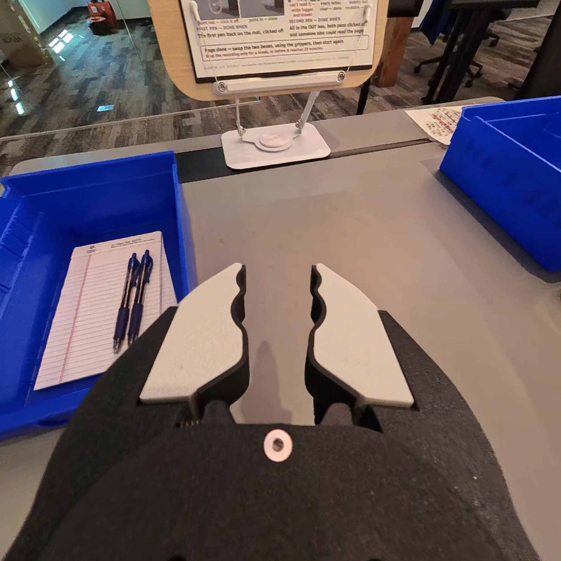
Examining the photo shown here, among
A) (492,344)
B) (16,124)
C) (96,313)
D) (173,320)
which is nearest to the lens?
(173,320)

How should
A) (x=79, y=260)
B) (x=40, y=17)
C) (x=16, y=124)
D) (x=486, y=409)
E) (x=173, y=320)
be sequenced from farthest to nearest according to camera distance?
(x=40, y=17), (x=16, y=124), (x=79, y=260), (x=486, y=409), (x=173, y=320)

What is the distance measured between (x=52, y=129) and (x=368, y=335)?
341.6 cm

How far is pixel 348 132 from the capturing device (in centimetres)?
56.2

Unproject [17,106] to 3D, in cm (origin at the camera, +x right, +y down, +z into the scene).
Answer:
(-288.0, -190.1, 257.6)

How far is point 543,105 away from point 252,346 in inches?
25.19

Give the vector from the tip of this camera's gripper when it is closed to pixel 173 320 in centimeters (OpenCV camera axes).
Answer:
(-3.8, 2.2, -5.8)

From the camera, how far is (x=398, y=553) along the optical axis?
37 mm

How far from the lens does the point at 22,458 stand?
218 millimetres

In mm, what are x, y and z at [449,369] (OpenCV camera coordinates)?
(185, 97, 257)

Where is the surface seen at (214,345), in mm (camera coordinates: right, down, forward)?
(-22, 21, 76)

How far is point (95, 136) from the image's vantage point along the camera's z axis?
6.959 ft

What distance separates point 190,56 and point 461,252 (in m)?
0.49

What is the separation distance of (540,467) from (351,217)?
0.35m

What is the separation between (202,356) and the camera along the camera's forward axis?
0.07 m

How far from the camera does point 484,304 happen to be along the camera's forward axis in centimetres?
30.1

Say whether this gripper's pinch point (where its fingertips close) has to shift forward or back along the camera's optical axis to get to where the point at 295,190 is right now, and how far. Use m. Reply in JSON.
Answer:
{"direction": "forward", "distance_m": 0.294}

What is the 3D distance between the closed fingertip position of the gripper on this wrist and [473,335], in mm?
275

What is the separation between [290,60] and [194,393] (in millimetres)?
478

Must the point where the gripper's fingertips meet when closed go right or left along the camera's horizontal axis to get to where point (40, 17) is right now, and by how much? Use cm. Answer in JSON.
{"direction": "left", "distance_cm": 436.8}

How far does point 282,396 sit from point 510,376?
9.64 inches

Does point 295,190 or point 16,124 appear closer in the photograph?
point 295,190

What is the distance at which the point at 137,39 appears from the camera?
4149 mm

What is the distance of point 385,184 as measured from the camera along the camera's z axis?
445 mm

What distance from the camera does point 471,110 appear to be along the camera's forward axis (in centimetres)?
39.3

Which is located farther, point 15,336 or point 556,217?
point 556,217

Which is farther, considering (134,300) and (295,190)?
(295,190)
